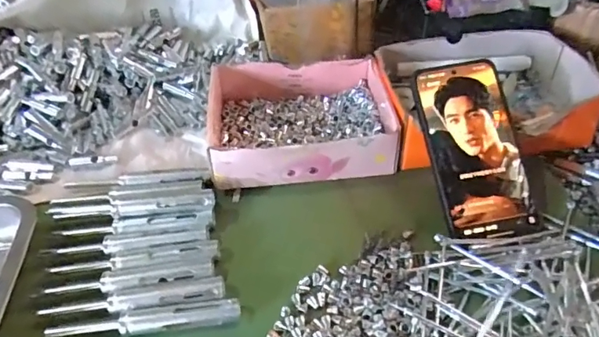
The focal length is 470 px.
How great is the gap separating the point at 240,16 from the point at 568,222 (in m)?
0.477

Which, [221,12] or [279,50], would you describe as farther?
[221,12]

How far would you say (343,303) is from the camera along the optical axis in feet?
1.179

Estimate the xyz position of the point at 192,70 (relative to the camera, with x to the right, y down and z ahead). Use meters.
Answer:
(-0.129, -0.119, 0.570)

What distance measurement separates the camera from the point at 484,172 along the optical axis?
39.6cm

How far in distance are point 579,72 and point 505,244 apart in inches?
8.50

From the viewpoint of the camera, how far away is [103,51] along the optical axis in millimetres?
575

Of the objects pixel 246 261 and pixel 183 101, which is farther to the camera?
pixel 183 101

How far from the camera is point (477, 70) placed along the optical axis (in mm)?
416

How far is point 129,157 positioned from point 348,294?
0.278 meters

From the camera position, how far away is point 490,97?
411 mm

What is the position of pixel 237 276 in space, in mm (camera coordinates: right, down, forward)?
(-51, 89, 387)

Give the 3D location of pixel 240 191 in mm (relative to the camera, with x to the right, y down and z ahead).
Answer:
(-57, 22, 457)

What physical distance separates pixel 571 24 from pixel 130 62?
51.1 cm

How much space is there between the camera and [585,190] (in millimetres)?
423

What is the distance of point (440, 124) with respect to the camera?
0.407m

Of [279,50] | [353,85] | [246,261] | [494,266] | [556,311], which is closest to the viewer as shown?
[556,311]

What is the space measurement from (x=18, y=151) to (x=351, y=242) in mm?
374

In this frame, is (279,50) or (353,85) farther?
(279,50)

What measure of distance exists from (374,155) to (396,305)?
138 mm

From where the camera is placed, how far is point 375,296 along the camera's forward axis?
1.180 ft

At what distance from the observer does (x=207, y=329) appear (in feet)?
1.155

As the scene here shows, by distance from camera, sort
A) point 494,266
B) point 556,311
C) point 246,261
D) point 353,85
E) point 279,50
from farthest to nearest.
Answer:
point 279,50
point 353,85
point 246,261
point 494,266
point 556,311
